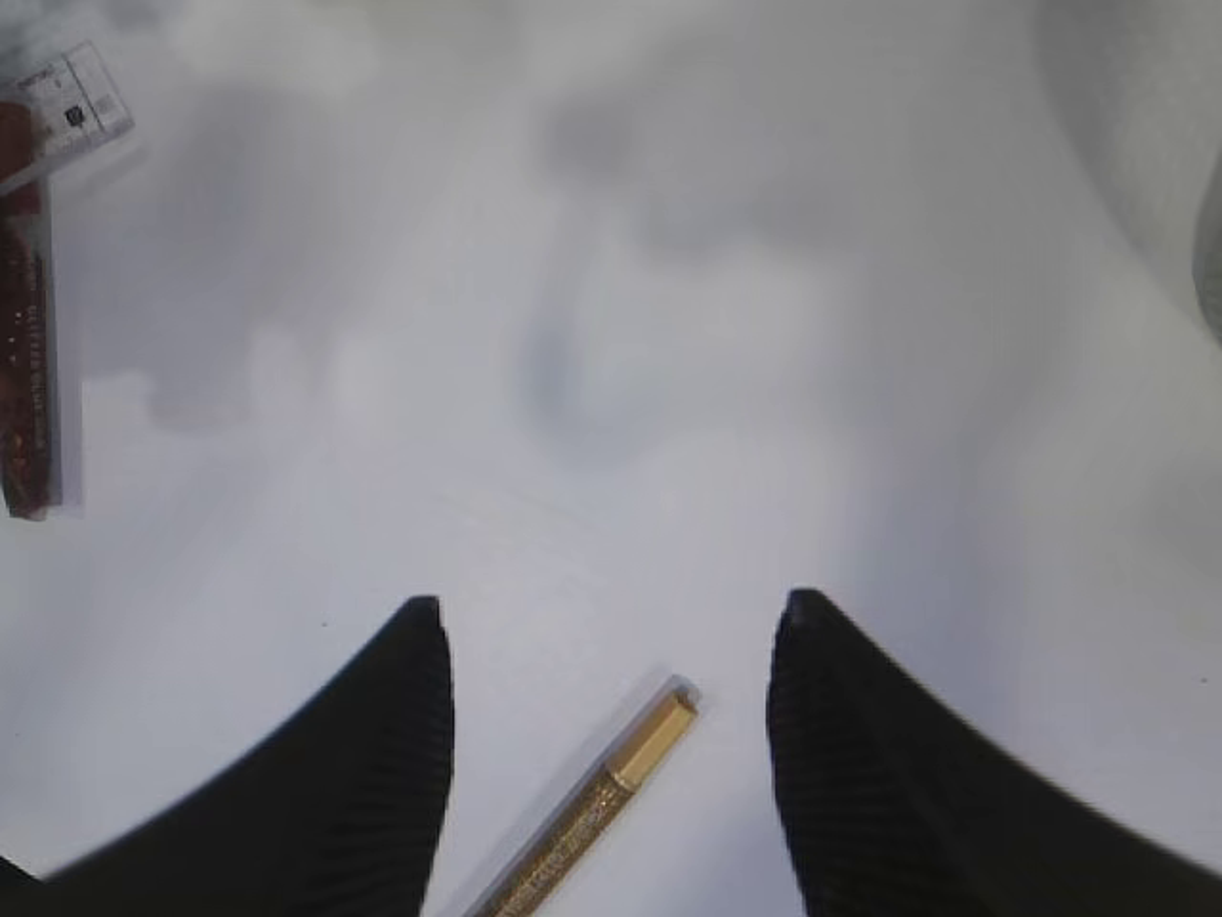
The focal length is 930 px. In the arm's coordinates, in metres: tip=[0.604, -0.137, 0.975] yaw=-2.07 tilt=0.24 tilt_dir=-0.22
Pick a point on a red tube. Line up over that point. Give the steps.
Red tube: pixel (23, 325)
Spot straight below the gripper: (634, 393)
Gap right in the picture ≈ -0.194 m
Gap up in the picture ≈ 0.020 m
Picture right, in the arm's axes = (cos(yaw), sin(yaw)) = (cos(-2.07), sin(-2.07)) = (-0.479, -0.878)
Picture up, in the arm's axes = (-sin(yaw), cos(yaw)) = (0.878, -0.479)
Move = gap right × picture right + gap up × picture up = -0.194 × (-0.479, -0.878) + 0.020 × (0.878, -0.479) = (0.110, 0.161) m
Target = tip + move = (0.604, -0.137) + (0.110, 0.161) = (0.714, 0.024) m
Length of the move = √(0.110² + 0.161²) = 0.195 m
Lined up already (within 0.02 m)? 0.195 ≥ 0.02, so no
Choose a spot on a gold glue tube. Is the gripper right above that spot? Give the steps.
Gold glue tube: pixel (594, 812)
Spot straight below the gripper: (634, 393)
Gap right in the picture ≈ -0.012 m
Gap up in the picture ≈ -0.134 m
Picture right, in the arm's axes = (cos(yaw), sin(yaw)) = (cos(-2.07), sin(-2.07)) = (-0.479, -0.878)
Picture up, in the arm's axes = (-sin(yaw), cos(yaw)) = (0.878, -0.479)
Move = gap right × picture right + gap up × picture up = -0.012 × (-0.479, -0.878) + (-0.134) × (0.878, -0.479) = (-0.112, 0.075) m
Target = tip + move = (0.604, -0.137) + (-0.112, 0.075) = (0.492, -0.062) m
Length of the move = √((-0.112)² + 0.075²) = 0.135 m
Lined up (within 0.02 m)? 0.135 ≥ 0.02, so no
